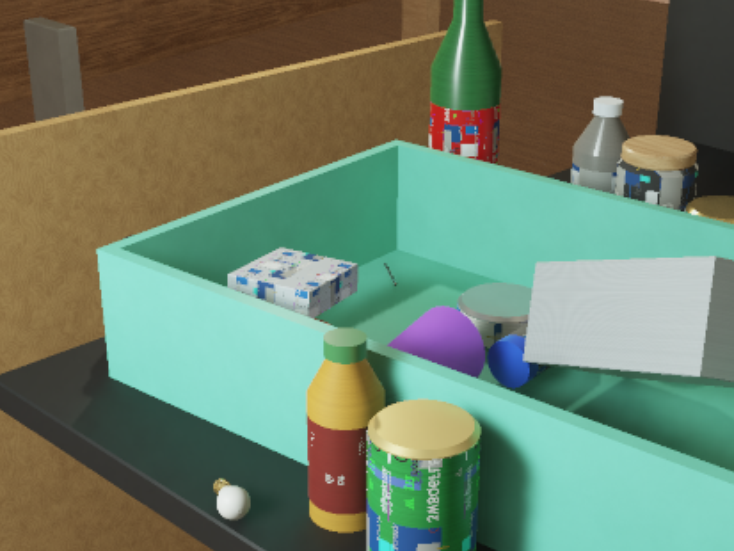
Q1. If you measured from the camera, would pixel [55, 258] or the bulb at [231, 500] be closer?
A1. bulb at [231, 500]

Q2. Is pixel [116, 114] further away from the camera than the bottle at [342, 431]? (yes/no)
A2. Yes.

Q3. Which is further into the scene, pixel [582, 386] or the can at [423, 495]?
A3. pixel [582, 386]

